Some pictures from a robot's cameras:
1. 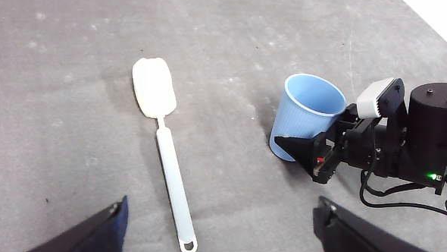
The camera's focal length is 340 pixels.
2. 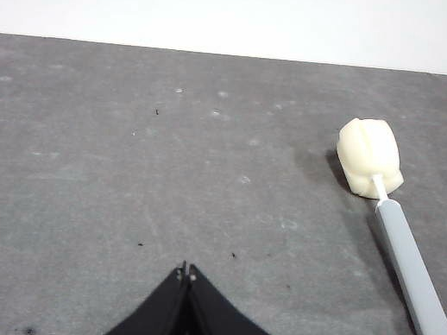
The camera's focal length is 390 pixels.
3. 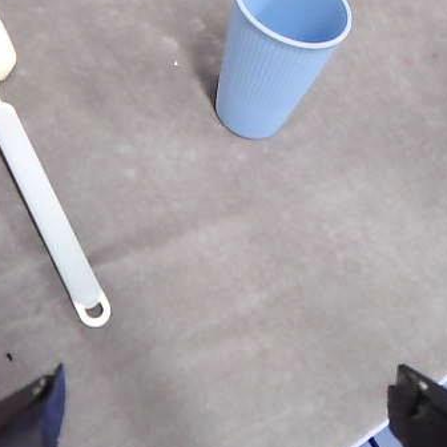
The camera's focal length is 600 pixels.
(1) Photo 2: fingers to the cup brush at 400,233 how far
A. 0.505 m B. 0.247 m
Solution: B
